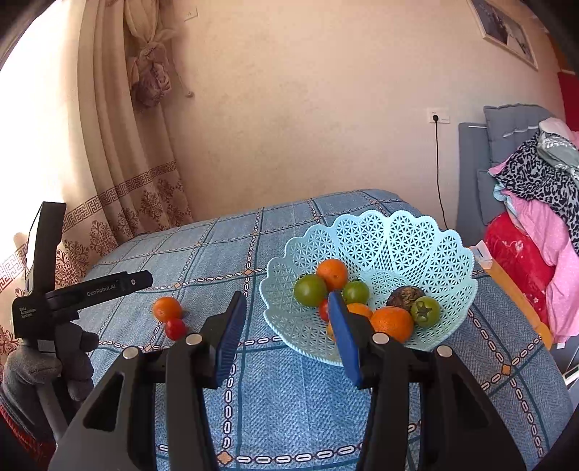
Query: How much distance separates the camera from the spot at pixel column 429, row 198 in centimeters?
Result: Looks like 121.6 centimetres.
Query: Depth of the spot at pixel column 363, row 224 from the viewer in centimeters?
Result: Looks like 29.6 centimetres.
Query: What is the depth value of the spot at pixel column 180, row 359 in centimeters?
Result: The depth is 6.3 centimetres.
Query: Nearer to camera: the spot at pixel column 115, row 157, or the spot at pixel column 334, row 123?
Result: The spot at pixel column 115, row 157 is nearer.
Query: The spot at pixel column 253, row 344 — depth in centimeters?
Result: Around 22.0 centimetres.
